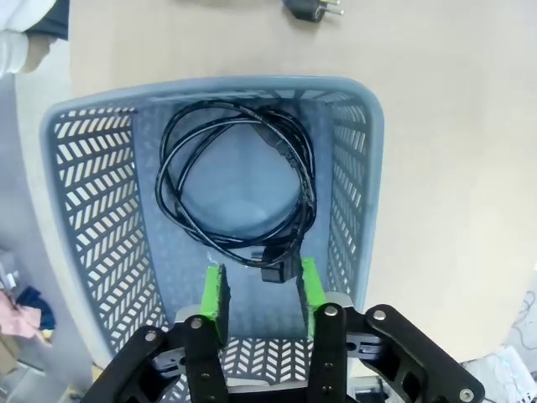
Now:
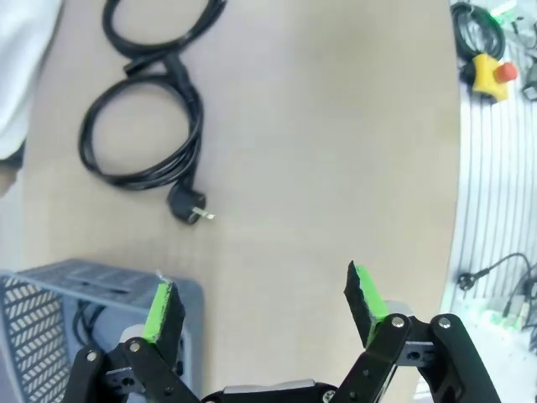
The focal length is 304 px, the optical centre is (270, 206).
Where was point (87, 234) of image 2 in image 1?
[168, 66]
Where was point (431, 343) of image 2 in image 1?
on the gripper
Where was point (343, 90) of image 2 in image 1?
out of view
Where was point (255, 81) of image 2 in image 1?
out of view
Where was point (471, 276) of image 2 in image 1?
out of view
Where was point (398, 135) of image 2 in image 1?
out of view
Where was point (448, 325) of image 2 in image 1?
on the gripper
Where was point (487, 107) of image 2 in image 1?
out of view
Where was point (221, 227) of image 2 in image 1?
[349, 28]
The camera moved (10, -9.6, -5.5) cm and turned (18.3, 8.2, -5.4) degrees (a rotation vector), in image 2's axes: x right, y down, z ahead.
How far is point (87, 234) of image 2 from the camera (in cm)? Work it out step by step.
In image 1: (168, 66)
Lens distortion: too large to triangulate
Depth ≈ 33.7 cm
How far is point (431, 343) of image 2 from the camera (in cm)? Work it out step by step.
In image 1: it moves with the camera, so can't triangulate
Depth ≈ 8.9 cm
